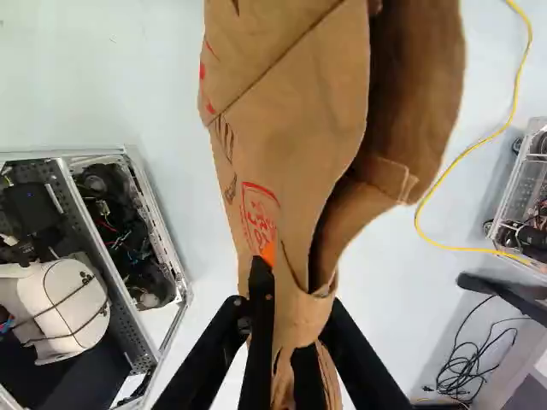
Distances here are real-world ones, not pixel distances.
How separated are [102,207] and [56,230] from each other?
194mm

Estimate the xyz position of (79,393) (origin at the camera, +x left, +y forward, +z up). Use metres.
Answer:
(0.359, 0.347, -0.321)

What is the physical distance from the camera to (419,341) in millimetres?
1006

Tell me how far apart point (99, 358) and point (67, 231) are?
0.265 metres

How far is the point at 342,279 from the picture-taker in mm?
853

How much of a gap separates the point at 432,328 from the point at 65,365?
1325 millimetres

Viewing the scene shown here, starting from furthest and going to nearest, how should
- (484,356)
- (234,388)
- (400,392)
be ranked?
1. (484,356)
2. (234,388)
3. (400,392)

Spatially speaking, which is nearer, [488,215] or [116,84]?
[116,84]

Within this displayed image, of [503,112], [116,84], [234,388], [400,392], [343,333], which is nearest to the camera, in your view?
[400,392]

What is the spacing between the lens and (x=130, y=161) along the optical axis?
578 millimetres

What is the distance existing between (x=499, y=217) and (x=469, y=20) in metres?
0.665

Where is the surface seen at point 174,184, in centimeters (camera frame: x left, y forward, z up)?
(35.2, 68.0, 9.9)

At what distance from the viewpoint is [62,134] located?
0.606 m

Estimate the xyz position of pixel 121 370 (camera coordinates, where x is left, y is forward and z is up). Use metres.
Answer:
(0.363, 0.458, -0.358)

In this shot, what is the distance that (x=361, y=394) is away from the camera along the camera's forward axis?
0.089 meters

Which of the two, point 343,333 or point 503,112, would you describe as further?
point 503,112

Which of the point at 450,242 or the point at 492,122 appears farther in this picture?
the point at 450,242

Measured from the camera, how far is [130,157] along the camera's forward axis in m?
0.568

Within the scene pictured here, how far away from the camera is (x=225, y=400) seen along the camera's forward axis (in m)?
0.974

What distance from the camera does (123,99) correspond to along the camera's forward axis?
0.595 metres

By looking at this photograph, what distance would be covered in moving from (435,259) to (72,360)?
1157mm

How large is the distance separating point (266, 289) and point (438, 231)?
3.120 ft

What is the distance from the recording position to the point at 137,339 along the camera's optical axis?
1.541 feet
